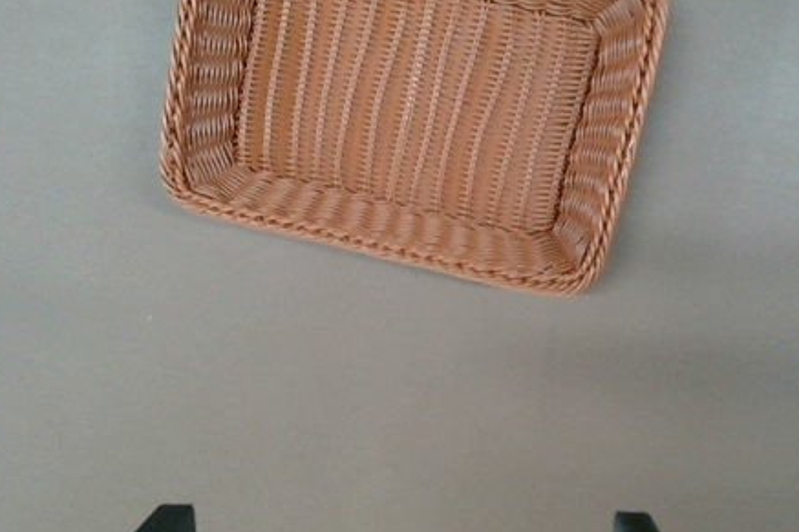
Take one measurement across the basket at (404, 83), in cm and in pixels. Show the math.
Real size ≈ 34.3 cm
Edges: (177, 29), (636, 140)
Apparent size = √((636 - 177)² + (140 - 29)²) = 472 px
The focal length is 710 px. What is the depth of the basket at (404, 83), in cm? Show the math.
Distance from the camera = focal length × real size / apparent size = 710 × 34.3 / 472 = 51.6 cm
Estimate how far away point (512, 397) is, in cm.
62.4
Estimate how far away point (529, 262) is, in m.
0.559
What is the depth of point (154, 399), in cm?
63.6
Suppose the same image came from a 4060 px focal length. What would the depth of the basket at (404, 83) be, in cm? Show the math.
Distance from the camera = focal length × real size / apparent size = 4060 × 34.3 / 472 = 295.0 cm
